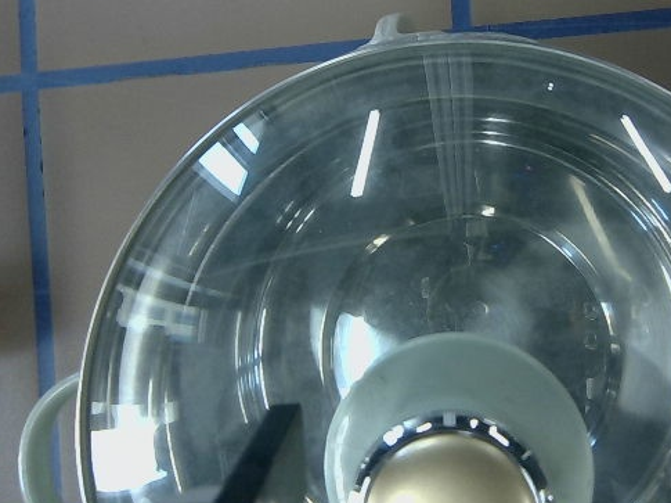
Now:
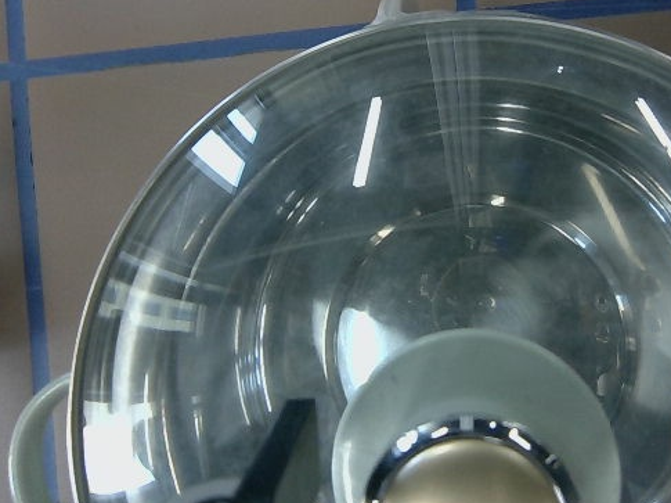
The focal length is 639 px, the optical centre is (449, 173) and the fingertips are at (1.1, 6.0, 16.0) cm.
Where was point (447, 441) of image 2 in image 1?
[430, 436]
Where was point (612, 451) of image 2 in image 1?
[586, 449]
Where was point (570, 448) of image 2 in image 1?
[546, 445]
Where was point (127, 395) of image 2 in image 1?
[133, 394]
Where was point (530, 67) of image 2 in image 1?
[517, 87]
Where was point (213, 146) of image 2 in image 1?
[219, 157]
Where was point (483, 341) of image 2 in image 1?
[468, 344]
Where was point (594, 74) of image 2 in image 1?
[578, 94]
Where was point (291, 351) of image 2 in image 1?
[288, 353]
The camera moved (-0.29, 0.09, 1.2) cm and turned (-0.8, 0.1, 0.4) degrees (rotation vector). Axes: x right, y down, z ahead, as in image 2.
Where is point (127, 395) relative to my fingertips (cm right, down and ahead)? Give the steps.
Match in image 1: (133, 394)
Lens distortion: small
Without the rotation = (133, 394) rotated by (0.8, -0.1, -0.4) degrees = (135, 386)
Parallax in y = 386 - 395 = -9 px, too small to triangulate
Estimated depth ≈ 19.4 cm
Right of the camera = (x - centre x) × depth / focal length = (127 - 449) × 19.4 / 639 = -9.8 cm
Down from the camera = (y - centre y) × depth / focal length = (395 - 173) × 19.4 / 639 = 6.7 cm
Offset = (right, down, depth) - fingertips = (-9.8, 6.7, 19.4) - (1.1, 6.0, 16.0) = (-10.9, 0.7, 3.4) cm
Between the fingers? no
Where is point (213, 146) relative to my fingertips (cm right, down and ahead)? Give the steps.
Match in image 1: (219, 157)
Lens distortion: small
Without the rotation = (219, 157) rotated by (0.8, -0.1, -0.4) degrees = (218, 150)
Parallax in x = 218 - 213 = 5 px, too small to triangulate
Estimated depth ≈ 19.6 cm
Right of the camera = (x - centre x) × depth / focal length = (213 - 449) × 19.6 / 639 = -7.2 cm
Down from the camera = (y - centre y) × depth / focal length = (146 - 173) × 19.6 / 639 = -0.8 cm
Offset = (right, down, depth) - fingertips = (-7.2, -0.8, 19.6) - (1.1, 6.0, 16.0) = (-8.3, -6.8, 3.6) cm
Between the fingers? no
